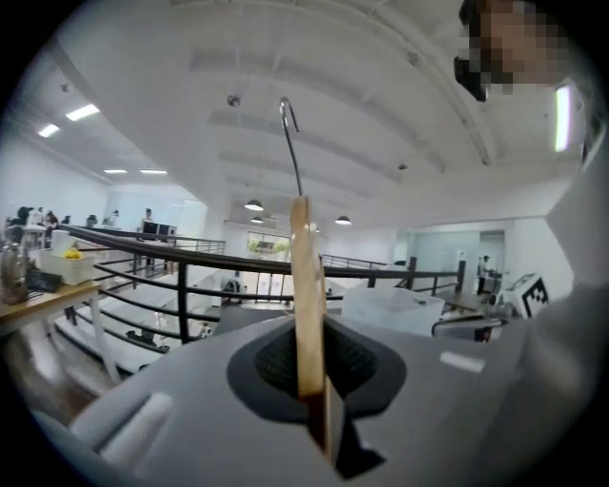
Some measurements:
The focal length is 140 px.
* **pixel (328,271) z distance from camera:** 0.97 m.
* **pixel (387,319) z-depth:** 0.35 m.
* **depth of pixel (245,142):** 3.04 m.
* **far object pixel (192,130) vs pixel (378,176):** Pixel (378,176).
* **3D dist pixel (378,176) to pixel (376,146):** 1.24 m.
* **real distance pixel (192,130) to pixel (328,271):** 3.58 m.
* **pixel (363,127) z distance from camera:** 2.41 m.
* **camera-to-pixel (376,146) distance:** 2.86 m.
